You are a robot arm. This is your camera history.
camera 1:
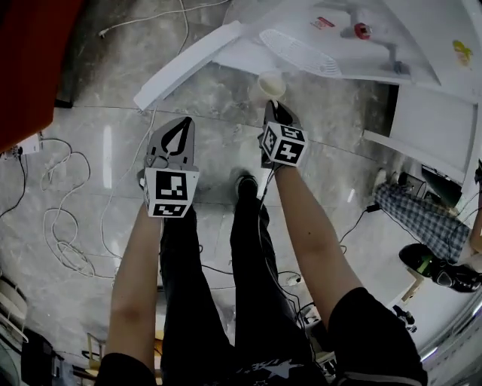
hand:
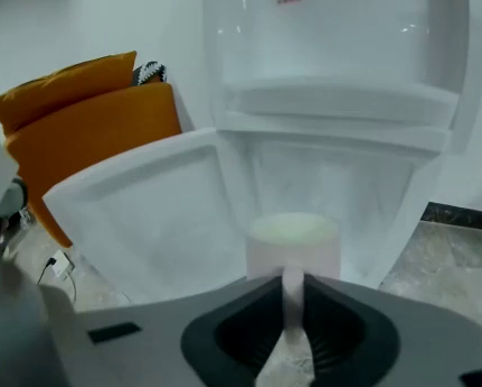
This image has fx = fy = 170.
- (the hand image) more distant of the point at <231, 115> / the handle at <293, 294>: The point at <231, 115>.
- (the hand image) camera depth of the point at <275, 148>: 25cm.
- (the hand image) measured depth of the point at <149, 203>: 26cm.
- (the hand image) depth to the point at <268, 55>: 16cm.
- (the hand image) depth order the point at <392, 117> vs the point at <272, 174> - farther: The point at <272, 174>.
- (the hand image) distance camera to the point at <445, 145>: 8cm.
